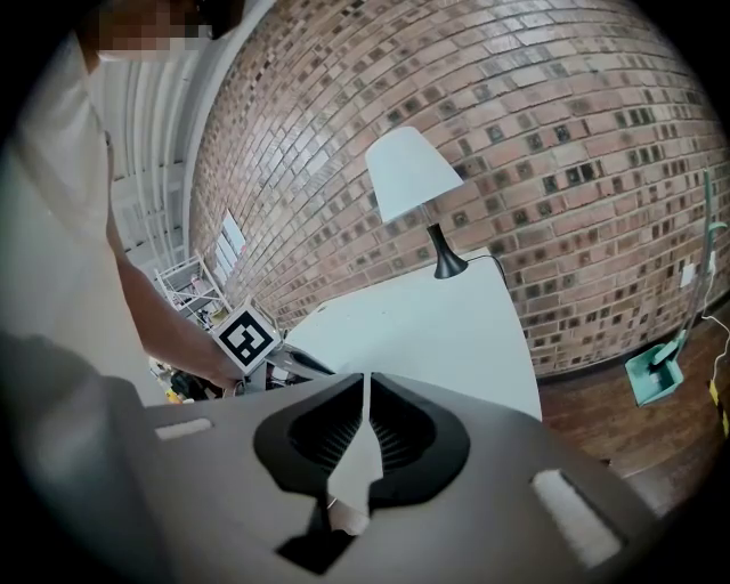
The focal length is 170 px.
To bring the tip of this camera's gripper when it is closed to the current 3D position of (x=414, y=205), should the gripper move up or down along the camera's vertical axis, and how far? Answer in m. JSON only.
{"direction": "up", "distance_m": 0.221}

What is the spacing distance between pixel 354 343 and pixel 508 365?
0.969 ft

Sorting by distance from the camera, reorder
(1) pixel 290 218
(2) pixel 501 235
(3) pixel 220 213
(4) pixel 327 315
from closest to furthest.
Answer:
(2) pixel 501 235, (4) pixel 327 315, (1) pixel 290 218, (3) pixel 220 213

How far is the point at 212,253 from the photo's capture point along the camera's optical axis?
1.47 m

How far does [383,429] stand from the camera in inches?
3.32

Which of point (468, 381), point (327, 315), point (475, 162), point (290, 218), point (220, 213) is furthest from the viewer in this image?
point (220, 213)

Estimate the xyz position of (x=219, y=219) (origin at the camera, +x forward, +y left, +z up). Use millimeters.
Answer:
(1088, 1202, 583)

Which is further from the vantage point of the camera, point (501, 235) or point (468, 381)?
point (501, 235)

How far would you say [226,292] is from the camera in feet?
5.90

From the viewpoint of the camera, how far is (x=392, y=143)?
0.940ft

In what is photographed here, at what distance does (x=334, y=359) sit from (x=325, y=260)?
1.744 feet

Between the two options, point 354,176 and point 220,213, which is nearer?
point 354,176

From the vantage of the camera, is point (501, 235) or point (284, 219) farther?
point (284, 219)

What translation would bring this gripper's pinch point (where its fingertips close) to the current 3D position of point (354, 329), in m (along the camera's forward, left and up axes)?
(0.341, 0.028, -0.048)

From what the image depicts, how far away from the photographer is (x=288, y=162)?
602 mm

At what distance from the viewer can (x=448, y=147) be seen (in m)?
0.37

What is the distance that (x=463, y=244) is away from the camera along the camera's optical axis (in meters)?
0.49

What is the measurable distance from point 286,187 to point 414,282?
0.69 m

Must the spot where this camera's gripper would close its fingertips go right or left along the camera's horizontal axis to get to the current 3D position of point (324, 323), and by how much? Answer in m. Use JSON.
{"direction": "left", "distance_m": 0.148}

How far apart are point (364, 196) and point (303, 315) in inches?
33.76

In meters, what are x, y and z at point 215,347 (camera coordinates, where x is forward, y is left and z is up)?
(0.170, 0.192, -0.071)

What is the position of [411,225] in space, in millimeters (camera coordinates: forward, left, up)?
(536, -145, 217)

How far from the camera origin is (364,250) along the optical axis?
26.14 inches

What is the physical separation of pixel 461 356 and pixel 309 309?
0.98 metres

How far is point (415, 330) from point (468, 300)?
0.11m

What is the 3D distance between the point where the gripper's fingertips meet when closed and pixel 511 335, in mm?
206

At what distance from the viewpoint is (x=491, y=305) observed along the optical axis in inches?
9.79
